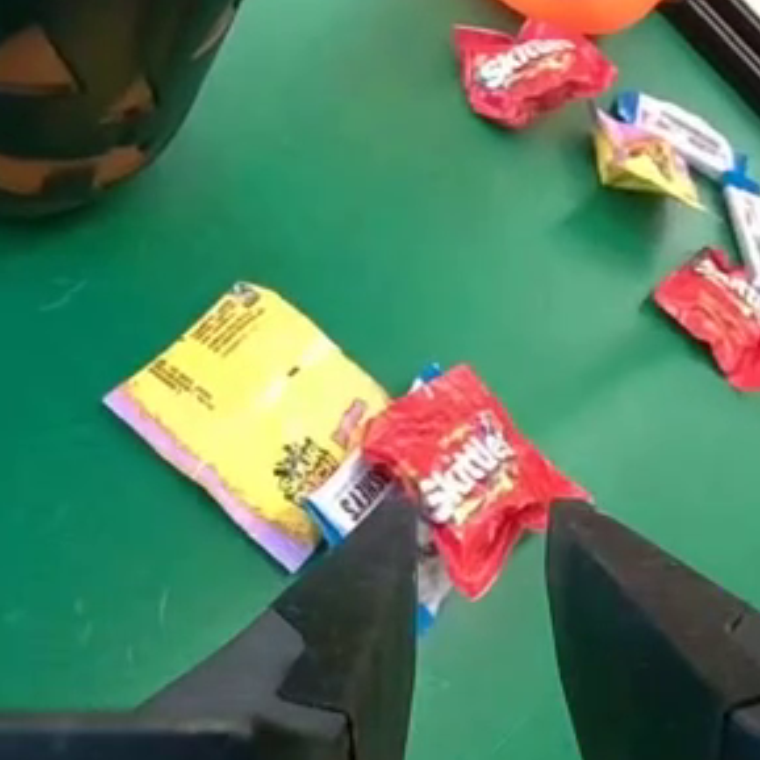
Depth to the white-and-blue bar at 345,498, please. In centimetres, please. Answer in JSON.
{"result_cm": 28.2}
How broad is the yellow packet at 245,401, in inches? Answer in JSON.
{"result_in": 2.7}
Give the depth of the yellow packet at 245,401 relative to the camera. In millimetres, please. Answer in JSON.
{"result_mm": 289}
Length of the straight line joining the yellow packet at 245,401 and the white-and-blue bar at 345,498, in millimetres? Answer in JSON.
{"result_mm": 48}
